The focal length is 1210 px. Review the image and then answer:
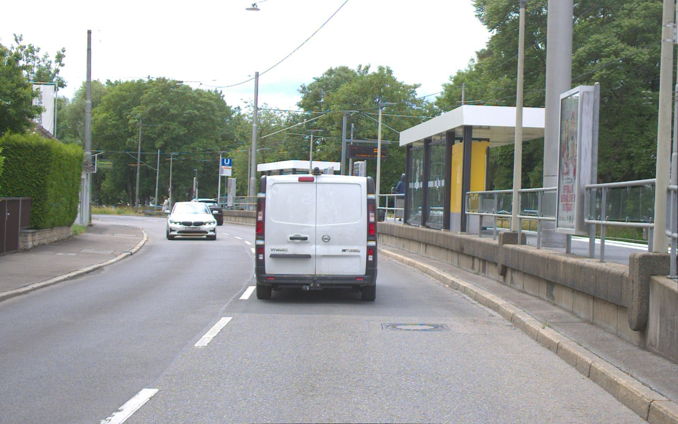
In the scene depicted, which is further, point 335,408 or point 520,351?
point 520,351

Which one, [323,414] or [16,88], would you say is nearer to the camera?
[323,414]

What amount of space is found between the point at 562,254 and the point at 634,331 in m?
5.02

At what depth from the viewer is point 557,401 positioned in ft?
31.3

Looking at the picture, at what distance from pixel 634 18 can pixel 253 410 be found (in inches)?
2127

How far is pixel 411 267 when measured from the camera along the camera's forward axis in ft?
95.0

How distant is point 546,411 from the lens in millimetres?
8987

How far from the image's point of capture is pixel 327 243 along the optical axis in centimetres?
1748

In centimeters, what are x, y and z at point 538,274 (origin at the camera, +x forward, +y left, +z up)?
(1752, -292, -96)

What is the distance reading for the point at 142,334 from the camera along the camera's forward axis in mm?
13624

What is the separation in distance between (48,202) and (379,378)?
78.8ft

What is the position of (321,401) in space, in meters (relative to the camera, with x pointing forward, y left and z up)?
(9.20, 0.11, -1.46)

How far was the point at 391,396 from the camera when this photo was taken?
952cm

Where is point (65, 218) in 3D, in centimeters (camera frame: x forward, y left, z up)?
(3458, 775, -31)

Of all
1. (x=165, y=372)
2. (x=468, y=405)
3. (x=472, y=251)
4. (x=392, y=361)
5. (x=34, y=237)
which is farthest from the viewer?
(x=34, y=237)

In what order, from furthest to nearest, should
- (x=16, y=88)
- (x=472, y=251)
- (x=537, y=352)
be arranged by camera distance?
(x=16, y=88)
(x=472, y=251)
(x=537, y=352)

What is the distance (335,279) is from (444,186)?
13.7 m

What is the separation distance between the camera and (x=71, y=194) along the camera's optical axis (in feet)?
116

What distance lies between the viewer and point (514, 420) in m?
8.67

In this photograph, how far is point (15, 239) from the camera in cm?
2943

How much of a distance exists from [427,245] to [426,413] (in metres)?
23.9

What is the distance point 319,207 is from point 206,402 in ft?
28.4
